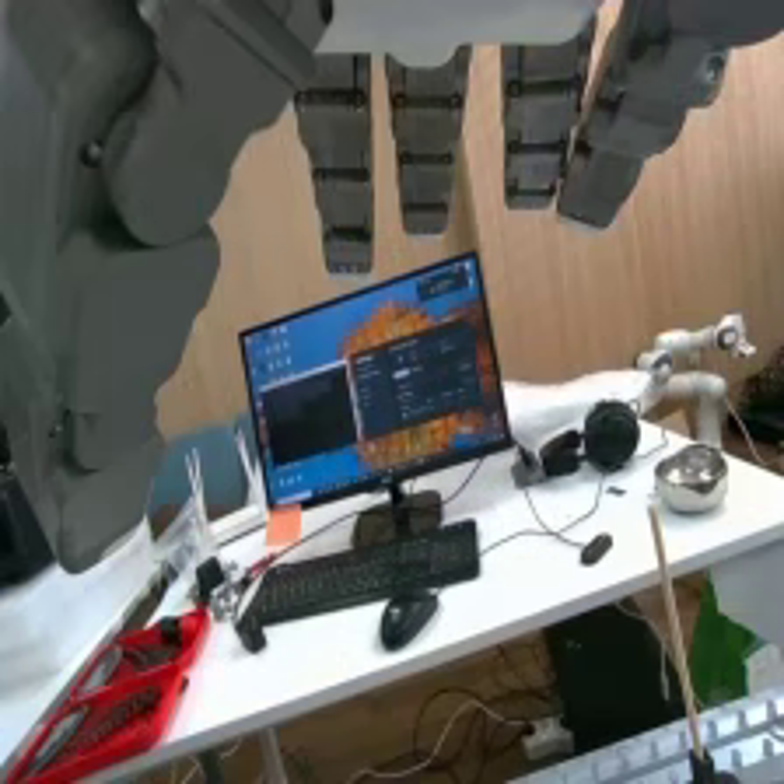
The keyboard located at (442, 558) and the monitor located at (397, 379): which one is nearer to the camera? the keyboard
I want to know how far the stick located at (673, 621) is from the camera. about 30.6 cm
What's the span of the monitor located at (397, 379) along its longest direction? about 53.7 cm
